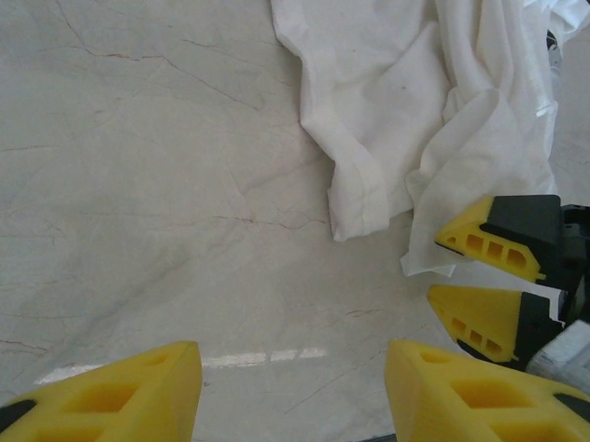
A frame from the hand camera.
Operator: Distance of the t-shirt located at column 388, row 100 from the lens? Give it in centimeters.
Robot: ~25.2cm
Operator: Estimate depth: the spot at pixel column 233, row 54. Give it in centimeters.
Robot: ~21.1cm
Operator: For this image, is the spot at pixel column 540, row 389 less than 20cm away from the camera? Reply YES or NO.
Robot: YES
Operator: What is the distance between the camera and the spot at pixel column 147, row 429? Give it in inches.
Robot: ~2.4in
